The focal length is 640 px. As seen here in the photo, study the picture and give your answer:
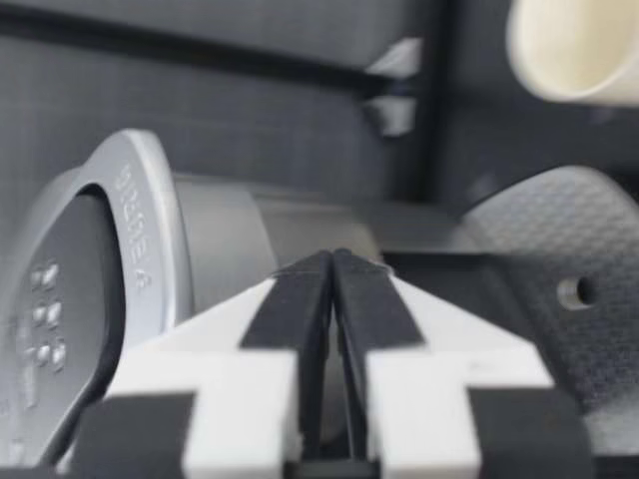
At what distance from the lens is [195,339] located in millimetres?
74

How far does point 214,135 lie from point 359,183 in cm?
13.4

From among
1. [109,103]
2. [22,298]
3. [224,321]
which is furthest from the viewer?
[109,103]

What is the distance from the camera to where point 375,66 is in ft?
1.625

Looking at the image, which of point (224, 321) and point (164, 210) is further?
point (164, 210)

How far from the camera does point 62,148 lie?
39.8cm

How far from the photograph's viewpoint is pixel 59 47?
0.383 meters

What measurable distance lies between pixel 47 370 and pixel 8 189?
215 millimetres

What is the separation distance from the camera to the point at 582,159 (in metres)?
0.396

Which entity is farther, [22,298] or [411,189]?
[411,189]

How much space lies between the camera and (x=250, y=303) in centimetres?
8.5

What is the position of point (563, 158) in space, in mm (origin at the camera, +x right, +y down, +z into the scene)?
(144, -50, 409)

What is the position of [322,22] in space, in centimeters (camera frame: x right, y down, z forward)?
(-1.2, -15.5, 46.1)

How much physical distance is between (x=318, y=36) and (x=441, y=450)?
0.440 metres

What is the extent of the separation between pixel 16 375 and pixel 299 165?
288mm

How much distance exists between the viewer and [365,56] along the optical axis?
0.488m

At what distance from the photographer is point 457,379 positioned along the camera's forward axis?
0.062 m

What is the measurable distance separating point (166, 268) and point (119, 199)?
0.040 metres

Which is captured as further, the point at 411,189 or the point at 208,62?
the point at 411,189

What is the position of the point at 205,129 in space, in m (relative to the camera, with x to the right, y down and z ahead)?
(-0.093, -0.074, 0.443)

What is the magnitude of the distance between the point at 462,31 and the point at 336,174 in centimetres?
14.6

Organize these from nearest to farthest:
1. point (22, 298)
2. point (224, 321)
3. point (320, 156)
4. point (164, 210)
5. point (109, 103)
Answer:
point (224, 321), point (164, 210), point (22, 298), point (109, 103), point (320, 156)

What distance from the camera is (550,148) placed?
41.8 cm
